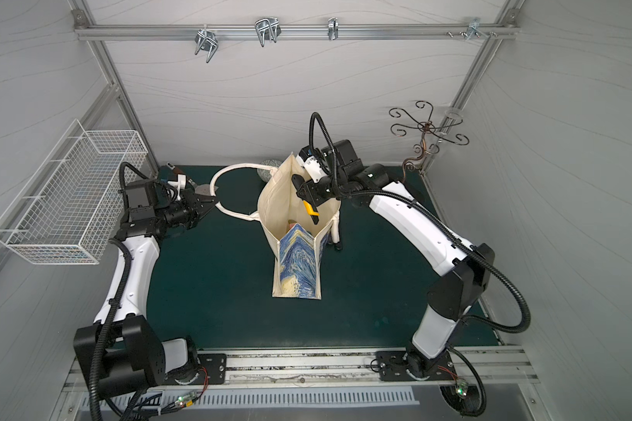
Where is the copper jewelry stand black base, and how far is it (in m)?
(428, 126), 0.912 m
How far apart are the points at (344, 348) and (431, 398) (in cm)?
23.1
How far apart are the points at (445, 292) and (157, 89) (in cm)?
102.0
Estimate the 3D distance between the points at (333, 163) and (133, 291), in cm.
44.3
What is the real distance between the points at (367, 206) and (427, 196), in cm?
72.3
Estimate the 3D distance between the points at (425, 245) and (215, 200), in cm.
51.0
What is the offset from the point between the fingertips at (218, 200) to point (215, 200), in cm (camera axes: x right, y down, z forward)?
-0.6, 0.0, -1.0
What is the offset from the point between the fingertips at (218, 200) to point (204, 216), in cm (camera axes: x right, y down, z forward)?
-2.9, 4.0, -4.1
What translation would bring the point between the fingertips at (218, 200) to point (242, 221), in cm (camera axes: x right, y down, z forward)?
7.1, 5.3, -4.2
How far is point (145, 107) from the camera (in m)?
1.048
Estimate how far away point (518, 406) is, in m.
0.713
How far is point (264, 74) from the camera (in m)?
0.958
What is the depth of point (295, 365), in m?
0.763
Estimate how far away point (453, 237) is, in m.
0.479
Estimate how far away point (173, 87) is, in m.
0.963
